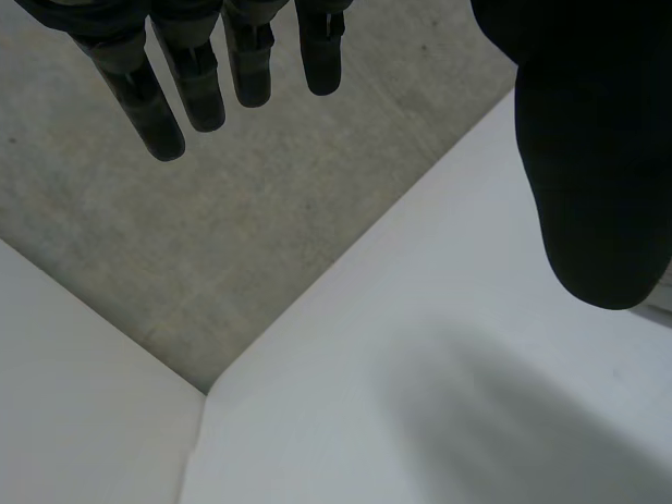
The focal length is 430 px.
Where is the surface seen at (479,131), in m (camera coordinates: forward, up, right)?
(0.676, 0.191, 0.227)

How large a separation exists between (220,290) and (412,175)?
1.225 feet

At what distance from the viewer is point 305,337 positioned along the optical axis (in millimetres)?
597

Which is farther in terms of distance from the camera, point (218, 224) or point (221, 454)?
point (218, 224)

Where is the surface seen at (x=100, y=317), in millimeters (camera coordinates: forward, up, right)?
(672, -104, -373)

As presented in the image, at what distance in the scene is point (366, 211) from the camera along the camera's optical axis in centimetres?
72.2

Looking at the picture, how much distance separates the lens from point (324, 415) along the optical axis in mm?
432

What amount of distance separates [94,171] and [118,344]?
0.265 m

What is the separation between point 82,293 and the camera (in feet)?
2.202

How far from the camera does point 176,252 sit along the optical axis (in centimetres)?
68.3

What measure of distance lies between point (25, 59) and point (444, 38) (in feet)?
2.011

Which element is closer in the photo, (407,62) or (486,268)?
(486,268)

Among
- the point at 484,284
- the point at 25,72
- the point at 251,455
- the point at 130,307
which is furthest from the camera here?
the point at 130,307

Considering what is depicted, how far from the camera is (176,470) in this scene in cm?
53.4

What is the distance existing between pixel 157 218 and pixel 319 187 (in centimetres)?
26.0

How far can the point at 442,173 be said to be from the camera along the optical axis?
2.164ft

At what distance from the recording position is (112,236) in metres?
0.661

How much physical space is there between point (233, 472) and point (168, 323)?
0.322 metres

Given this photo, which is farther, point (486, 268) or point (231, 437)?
point (231, 437)

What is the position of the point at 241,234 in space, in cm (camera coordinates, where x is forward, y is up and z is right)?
(69.4, 2.8, -15.4)

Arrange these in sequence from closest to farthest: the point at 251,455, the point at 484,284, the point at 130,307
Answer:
the point at 484,284
the point at 251,455
the point at 130,307

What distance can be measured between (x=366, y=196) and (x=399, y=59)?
221mm

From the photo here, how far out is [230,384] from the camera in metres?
0.669
